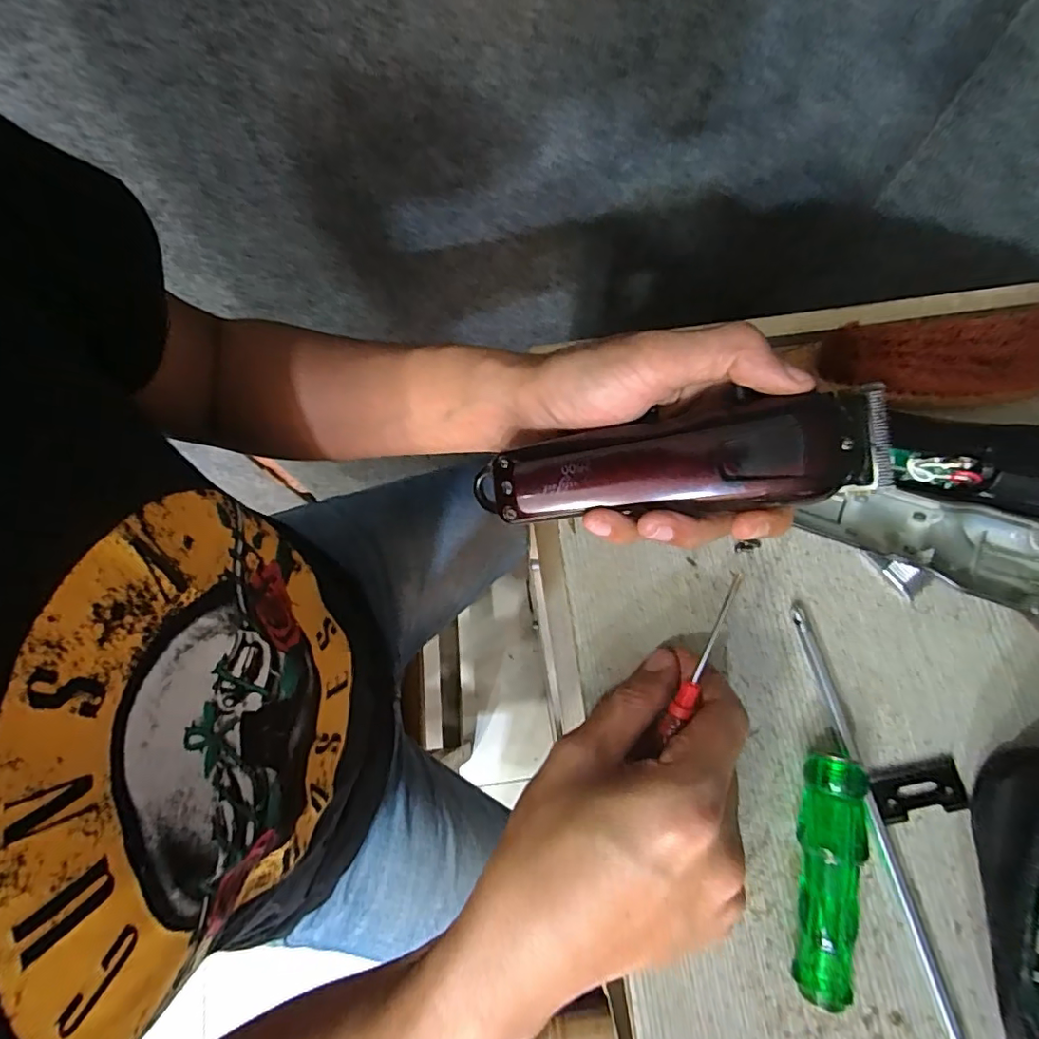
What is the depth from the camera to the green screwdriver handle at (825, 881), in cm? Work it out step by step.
Opposite edges: (838, 754), (826, 1012)
Physical span across the view ≈ 11.0 cm
Span in the image = √((838 - 826)² + (1012 - 754)²) = 258 px
Focal length ≈ 550 px
Depth = focal length · physical span / span in the image = 550 · 11.0 / 258 = 23.4 cm
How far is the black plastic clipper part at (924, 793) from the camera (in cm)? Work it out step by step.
Opposite edges: (873, 799), (962, 780)
Physical span across the view ≈ 4.1 cm
Span in the image = √((962 - 873)² + (799 - 780)²) = 91 px
Depth = focal length · physical span / span in the image = 550 · 4.1 / 91 = 24.8 cm
